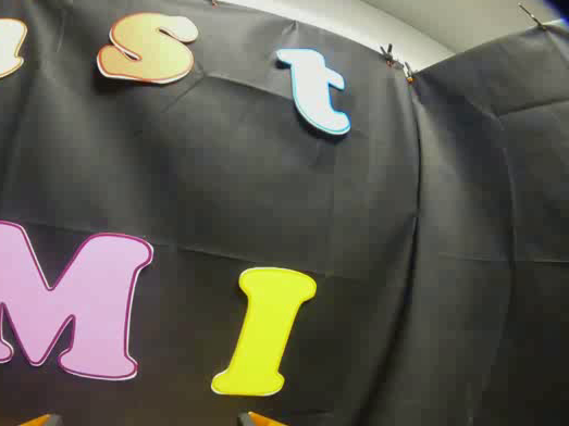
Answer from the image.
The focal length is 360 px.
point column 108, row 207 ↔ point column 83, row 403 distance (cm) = 45.2
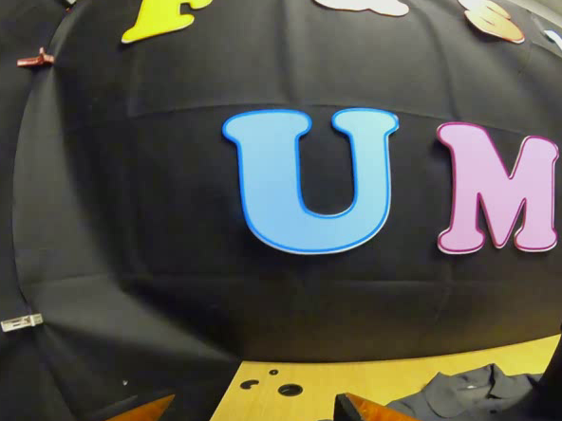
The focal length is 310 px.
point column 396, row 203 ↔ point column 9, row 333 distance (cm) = 84.1
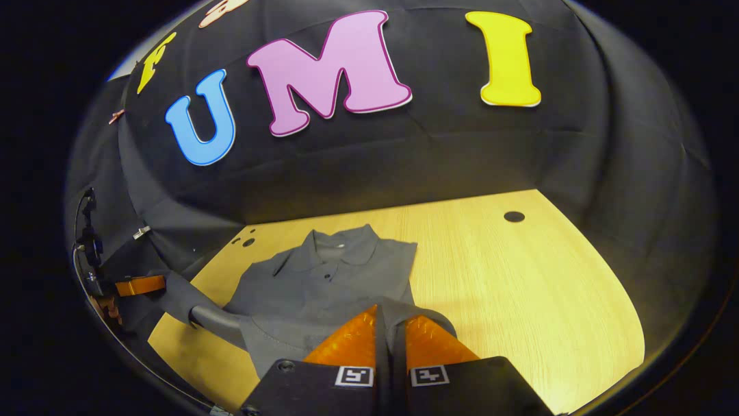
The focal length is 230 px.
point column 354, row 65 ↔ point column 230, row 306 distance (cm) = 65.7
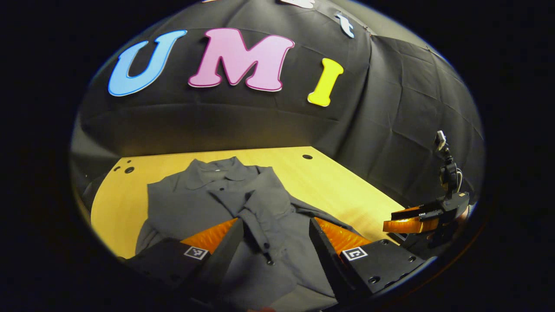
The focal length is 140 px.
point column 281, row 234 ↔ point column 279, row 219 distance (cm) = 6.3
